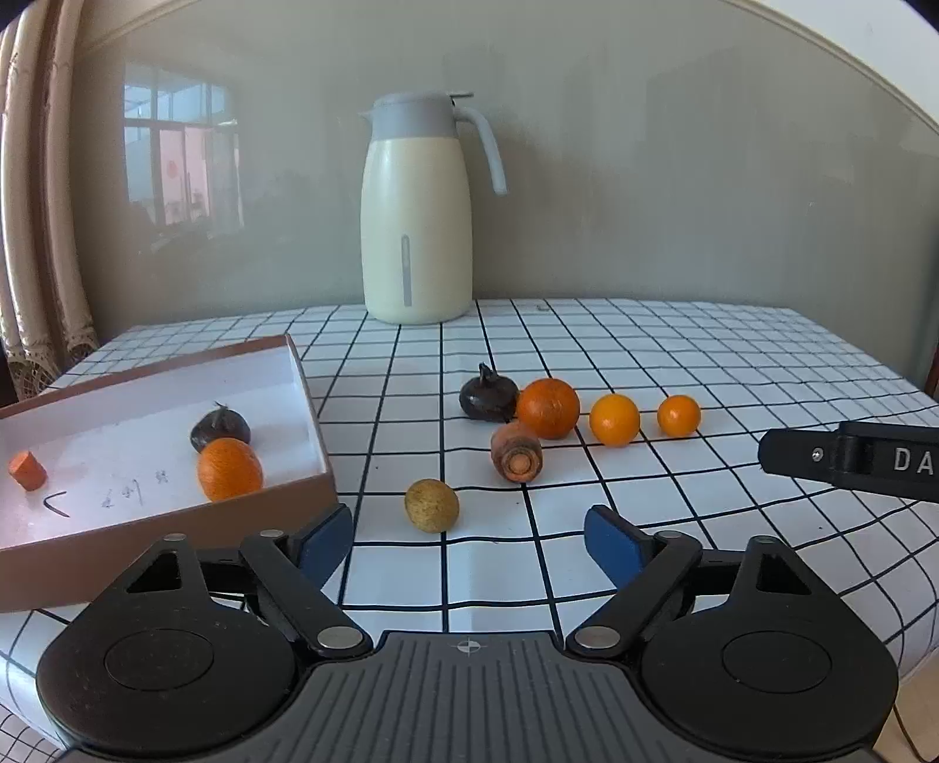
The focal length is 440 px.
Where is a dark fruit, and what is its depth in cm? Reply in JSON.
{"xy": [223, 422], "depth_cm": 25.7}
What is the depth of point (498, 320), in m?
0.51
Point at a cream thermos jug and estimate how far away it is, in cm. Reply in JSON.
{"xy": [415, 189], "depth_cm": 42.7}
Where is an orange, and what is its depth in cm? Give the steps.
Position in the image: (549, 404)
Edge pixels: (526, 387), (573, 427)
Apparent size = sqrt((573 - 526)**2 + (427 - 387)**2) = 62 px
Real size ~ 4.1 cm
Distance = focal length * real size / apparent size = 440 * 4.1 / 62 = 29.1 cm
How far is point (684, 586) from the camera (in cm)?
7.8
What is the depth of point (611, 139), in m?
0.51
